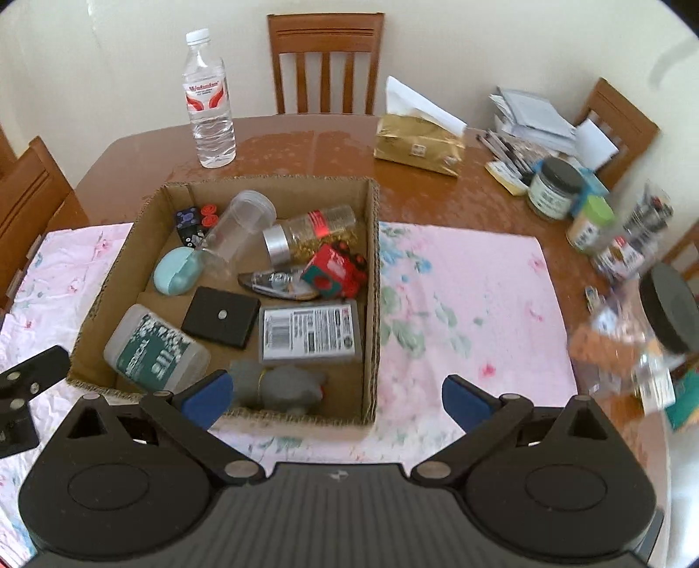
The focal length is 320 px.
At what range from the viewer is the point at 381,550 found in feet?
0.120

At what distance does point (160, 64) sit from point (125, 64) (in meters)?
0.180

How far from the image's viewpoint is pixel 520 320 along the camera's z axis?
12.43 inches

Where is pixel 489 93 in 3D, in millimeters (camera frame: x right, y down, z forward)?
(598, -816, 1001)

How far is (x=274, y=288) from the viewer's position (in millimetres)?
303

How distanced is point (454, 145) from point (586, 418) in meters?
0.428

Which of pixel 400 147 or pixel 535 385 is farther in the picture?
pixel 400 147

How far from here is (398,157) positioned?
446 millimetres

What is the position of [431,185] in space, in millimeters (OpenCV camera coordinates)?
(133, -164, 434)

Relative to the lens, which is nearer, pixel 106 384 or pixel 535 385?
pixel 106 384

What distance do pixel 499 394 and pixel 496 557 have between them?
0.915ft

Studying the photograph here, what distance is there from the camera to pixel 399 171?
1.478 ft

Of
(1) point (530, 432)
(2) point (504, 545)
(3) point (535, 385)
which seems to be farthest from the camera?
(3) point (535, 385)

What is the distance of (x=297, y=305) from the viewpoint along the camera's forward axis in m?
0.287

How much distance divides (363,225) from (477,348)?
7.18 inches

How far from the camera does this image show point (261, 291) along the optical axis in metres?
0.302

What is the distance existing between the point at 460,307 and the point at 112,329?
13.86 inches

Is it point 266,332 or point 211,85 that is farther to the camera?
point 211,85

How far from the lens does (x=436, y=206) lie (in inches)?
16.14

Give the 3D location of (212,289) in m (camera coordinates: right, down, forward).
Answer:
(-0.122, -0.010, 0.300)

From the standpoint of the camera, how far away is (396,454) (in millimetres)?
248

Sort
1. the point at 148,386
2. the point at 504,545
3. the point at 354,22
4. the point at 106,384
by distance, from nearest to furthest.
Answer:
the point at 504,545 → the point at 148,386 → the point at 106,384 → the point at 354,22

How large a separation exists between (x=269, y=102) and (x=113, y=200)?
887mm
